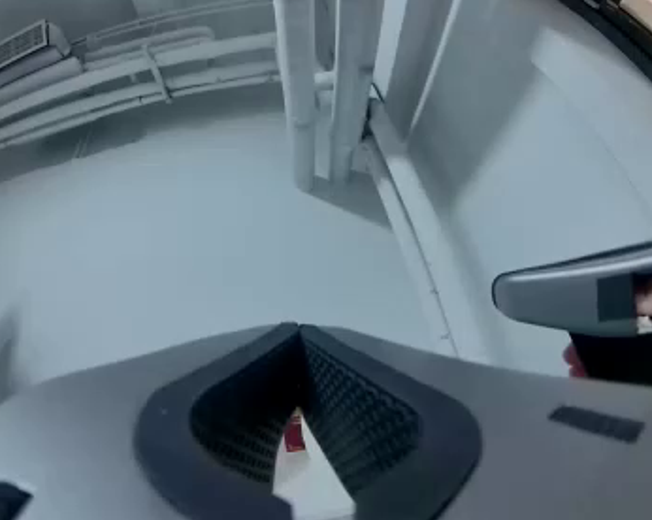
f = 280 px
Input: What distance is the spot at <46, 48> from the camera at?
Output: 88 centimeters.
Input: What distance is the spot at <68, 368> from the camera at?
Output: 114 centimeters.
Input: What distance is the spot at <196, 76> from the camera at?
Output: 135 centimeters.
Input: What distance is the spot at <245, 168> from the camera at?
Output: 156 centimeters.
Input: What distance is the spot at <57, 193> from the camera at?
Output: 141 centimeters.
